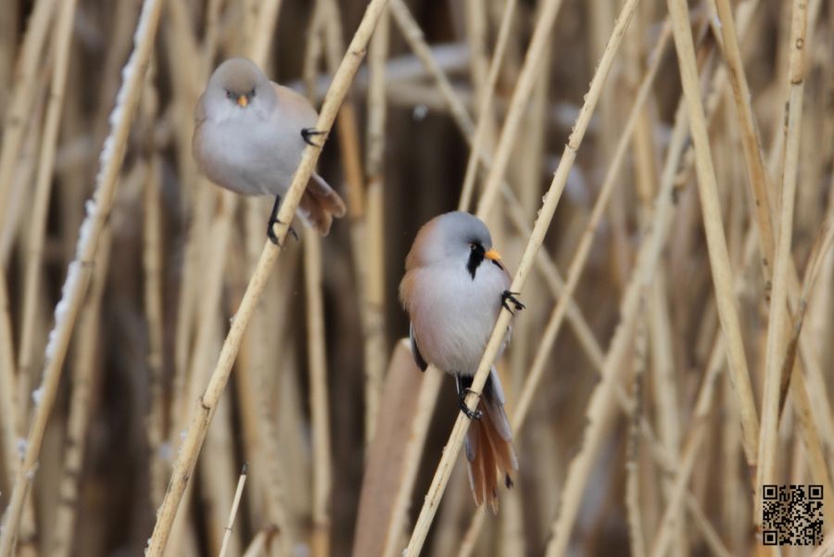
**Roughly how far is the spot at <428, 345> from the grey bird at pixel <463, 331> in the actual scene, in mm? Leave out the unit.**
25

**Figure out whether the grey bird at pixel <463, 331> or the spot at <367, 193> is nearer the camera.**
grey bird at pixel <463, 331>

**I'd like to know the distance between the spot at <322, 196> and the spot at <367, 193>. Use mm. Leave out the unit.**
155

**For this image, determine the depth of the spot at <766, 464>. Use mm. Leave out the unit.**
682

